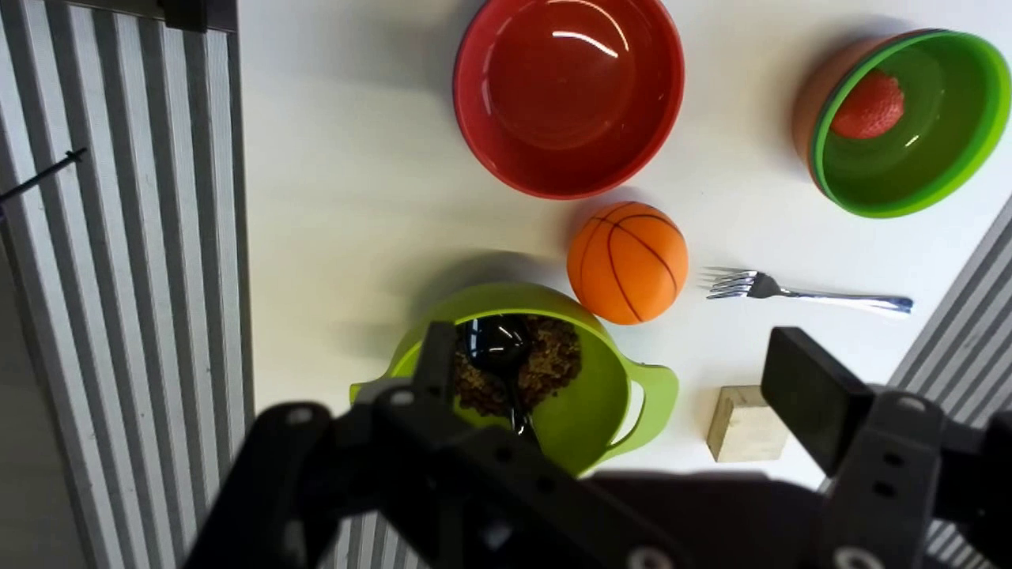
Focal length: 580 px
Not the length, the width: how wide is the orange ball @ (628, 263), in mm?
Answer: Approx. 86 mm.
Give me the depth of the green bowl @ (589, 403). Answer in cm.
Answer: Approx. 49 cm.
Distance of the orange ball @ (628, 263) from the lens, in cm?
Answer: Approx. 39 cm.
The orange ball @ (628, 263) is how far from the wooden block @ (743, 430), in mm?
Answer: Approx. 258 mm.
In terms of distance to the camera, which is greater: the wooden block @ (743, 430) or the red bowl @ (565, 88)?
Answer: The wooden block.
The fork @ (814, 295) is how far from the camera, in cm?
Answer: Approx. 51 cm.
